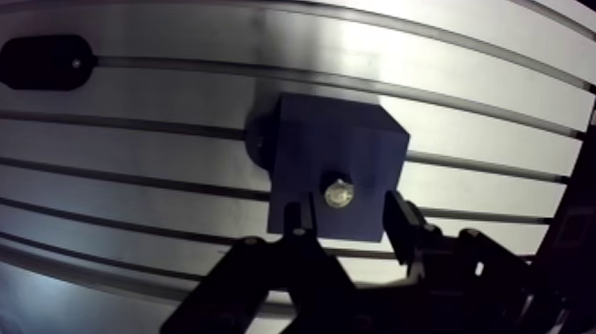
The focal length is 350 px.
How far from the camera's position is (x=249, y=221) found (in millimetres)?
293

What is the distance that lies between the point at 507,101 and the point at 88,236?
406mm

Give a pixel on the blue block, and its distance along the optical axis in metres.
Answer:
(338, 141), 0.192 metres

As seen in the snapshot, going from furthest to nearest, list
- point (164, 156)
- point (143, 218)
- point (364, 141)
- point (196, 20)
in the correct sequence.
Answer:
point (143, 218) → point (164, 156) → point (196, 20) → point (364, 141)

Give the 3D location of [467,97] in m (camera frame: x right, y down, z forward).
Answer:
(0.136, -0.056, 0.253)

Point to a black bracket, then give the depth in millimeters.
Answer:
[40,62], 217 millimeters

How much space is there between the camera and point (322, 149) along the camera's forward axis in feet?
0.63

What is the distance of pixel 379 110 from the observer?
0.23 meters

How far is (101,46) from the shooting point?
0.745 ft

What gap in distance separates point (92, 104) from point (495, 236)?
39.1 centimetres

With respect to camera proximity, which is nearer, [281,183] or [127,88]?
[281,183]

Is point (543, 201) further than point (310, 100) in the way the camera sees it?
Yes

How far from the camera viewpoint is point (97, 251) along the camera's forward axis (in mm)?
304

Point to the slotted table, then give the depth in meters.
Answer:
(451,77), 0.247 meters

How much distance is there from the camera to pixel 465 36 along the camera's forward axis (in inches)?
9.28

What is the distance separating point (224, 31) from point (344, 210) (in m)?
0.15

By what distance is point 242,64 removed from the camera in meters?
0.25

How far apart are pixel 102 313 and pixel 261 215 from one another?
22.8 cm

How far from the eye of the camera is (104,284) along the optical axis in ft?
1.03

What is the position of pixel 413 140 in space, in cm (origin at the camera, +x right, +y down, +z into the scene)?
(9.2, -2.1, 26.7)
